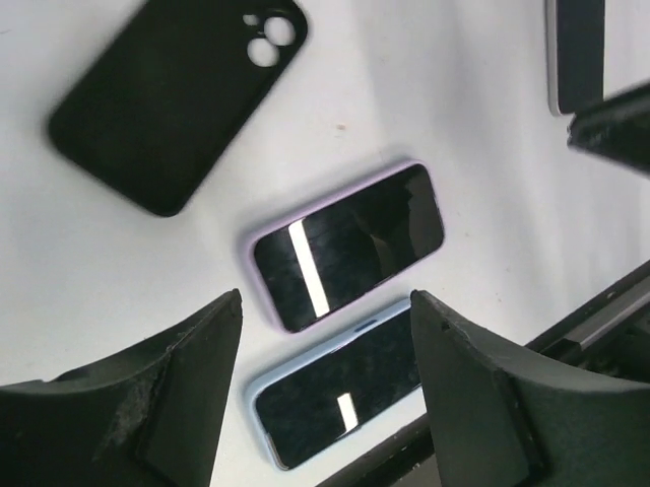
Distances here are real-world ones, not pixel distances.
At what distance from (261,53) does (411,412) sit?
0.969 ft

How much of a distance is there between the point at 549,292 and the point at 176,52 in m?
0.386

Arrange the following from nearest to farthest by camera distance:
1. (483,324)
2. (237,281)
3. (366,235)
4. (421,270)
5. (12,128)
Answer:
1. (12,128)
2. (237,281)
3. (366,235)
4. (421,270)
5. (483,324)

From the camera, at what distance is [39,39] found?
0.191m

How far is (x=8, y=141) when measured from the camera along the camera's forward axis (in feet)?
0.627

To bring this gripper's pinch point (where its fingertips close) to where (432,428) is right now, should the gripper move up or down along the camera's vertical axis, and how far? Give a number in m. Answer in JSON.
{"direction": "down", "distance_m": 0.038}

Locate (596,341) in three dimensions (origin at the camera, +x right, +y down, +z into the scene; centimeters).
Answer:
(29.6, 10.4, 43.4)

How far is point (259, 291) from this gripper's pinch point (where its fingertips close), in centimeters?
11.6

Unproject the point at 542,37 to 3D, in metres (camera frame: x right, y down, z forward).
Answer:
(0.187, -0.183, 0.342)

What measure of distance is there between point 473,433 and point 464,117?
283 millimetres

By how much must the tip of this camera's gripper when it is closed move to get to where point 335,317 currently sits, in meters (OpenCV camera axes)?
(0.007, 0.033, 0.138)

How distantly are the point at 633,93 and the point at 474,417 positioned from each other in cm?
21.0

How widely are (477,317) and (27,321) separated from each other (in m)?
0.327

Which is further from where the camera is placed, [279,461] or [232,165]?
[279,461]

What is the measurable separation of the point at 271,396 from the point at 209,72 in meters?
0.202

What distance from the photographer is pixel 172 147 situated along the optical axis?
218 mm

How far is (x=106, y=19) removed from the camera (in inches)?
7.95

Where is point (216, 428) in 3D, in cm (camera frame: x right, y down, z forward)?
(-3.3, 5.5, 11.8)

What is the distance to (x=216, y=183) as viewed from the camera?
0.238 meters

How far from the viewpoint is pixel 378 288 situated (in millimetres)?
302

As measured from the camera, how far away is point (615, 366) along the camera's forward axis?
1.448 ft

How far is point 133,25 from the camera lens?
0.203 meters

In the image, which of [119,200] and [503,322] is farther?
[503,322]

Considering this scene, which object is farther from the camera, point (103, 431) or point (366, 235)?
point (366, 235)

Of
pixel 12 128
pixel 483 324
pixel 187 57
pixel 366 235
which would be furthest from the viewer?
pixel 483 324

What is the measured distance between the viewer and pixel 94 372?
7.4 cm

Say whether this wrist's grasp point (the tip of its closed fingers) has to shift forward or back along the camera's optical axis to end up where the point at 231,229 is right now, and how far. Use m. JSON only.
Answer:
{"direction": "forward", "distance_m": 0.096}
